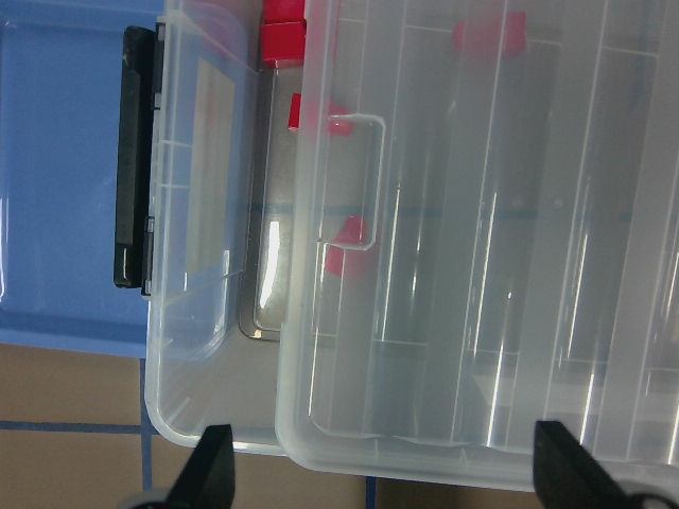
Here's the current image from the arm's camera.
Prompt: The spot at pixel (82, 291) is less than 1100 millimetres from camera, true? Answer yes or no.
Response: Yes.

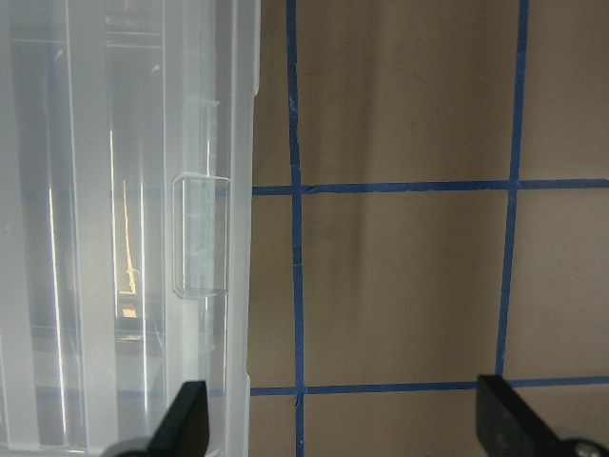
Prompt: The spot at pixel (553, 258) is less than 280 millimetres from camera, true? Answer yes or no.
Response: No.

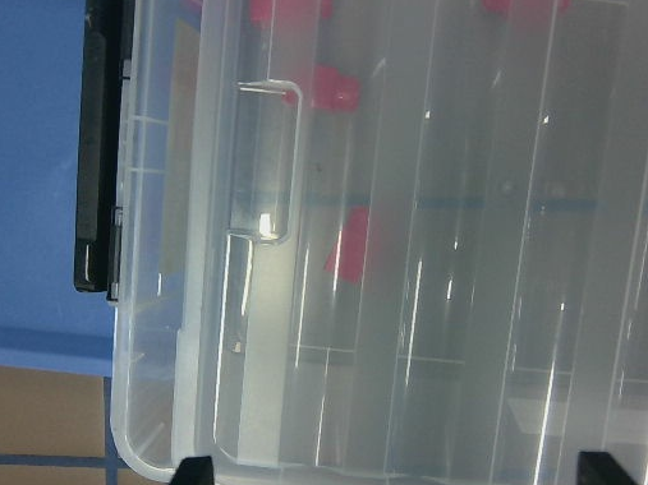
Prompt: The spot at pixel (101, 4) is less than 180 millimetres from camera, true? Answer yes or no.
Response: No.

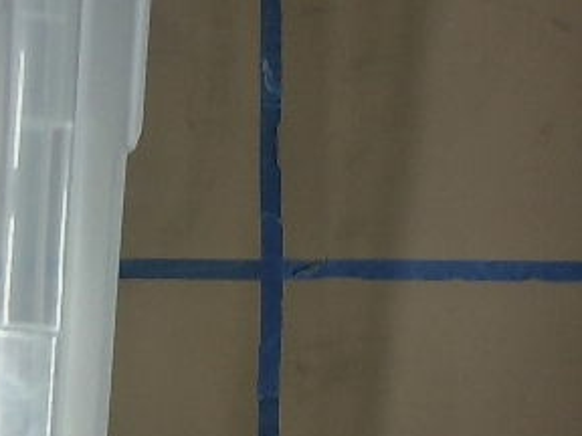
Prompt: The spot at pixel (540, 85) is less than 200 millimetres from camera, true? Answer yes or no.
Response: No.

